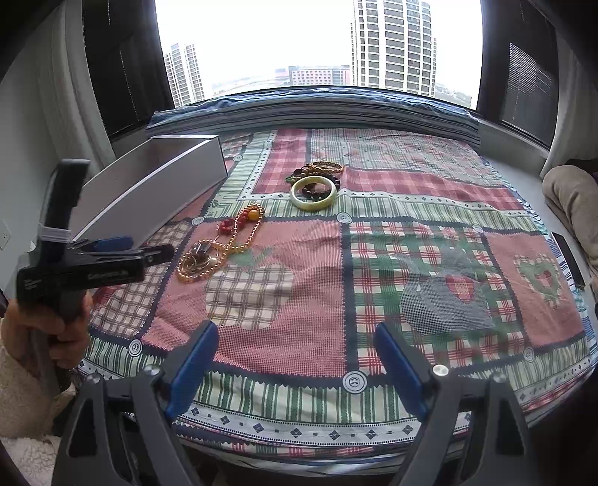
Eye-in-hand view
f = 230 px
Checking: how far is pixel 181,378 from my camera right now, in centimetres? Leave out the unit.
7.0

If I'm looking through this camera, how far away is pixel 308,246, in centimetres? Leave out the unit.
30.9

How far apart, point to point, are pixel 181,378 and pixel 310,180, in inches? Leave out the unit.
15.0

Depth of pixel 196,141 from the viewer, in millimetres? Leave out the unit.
416

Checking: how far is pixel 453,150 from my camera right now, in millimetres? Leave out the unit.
508

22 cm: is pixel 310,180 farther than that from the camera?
yes

